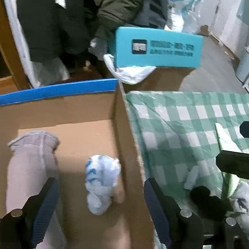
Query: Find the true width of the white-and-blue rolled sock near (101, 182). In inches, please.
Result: The width of the white-and-blue rolled sock near (101, 182) is 2.0 inches.
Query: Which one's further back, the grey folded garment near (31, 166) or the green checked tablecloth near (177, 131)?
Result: Of the grey folded garment near (31, 166) and the green checked tablecloth near (177, 131), the one with the larger depth is the green checked tablecloth.
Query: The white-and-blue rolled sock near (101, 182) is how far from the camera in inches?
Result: The camera sees the white-and-blue rolled sock near (101, 182) at a depth of 9.5 inches.
